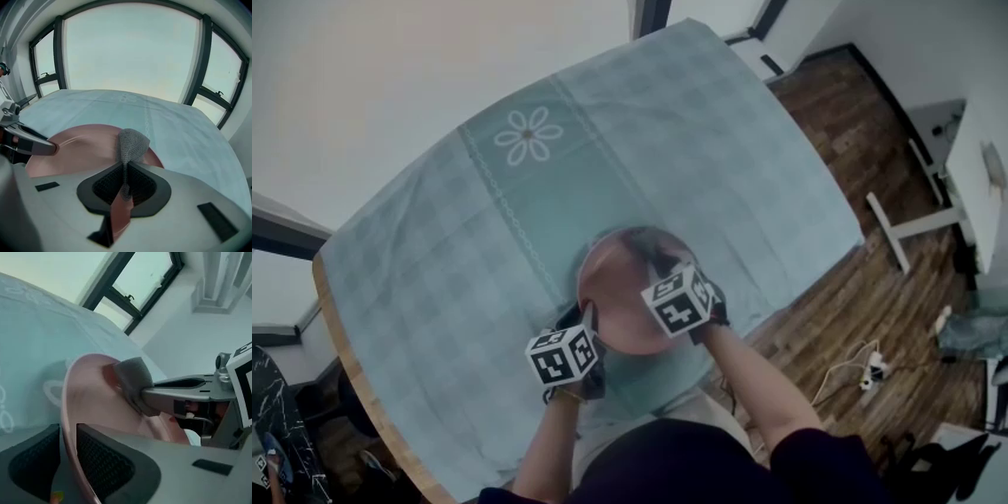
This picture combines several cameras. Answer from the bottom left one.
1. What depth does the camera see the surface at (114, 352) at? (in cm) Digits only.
38.6
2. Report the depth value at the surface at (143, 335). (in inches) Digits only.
66.4
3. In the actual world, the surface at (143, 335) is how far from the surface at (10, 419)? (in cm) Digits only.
172.9
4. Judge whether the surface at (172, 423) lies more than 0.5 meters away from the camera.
Nope
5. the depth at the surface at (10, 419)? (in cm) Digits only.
8.0
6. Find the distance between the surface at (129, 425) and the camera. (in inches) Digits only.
7.8
